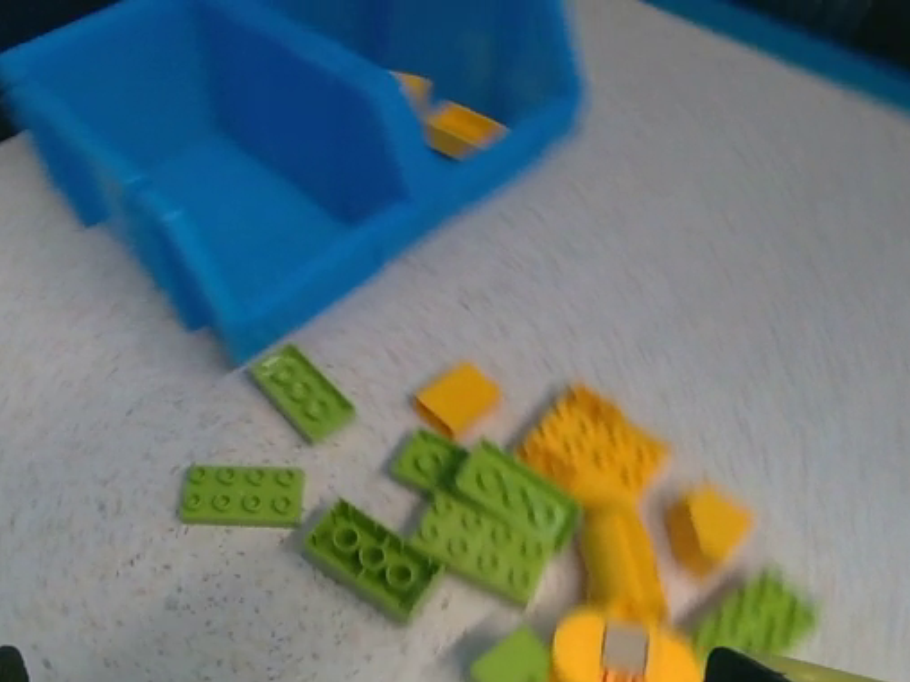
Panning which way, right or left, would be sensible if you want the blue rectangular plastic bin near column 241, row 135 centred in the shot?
left
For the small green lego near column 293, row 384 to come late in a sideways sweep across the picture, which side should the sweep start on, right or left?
right
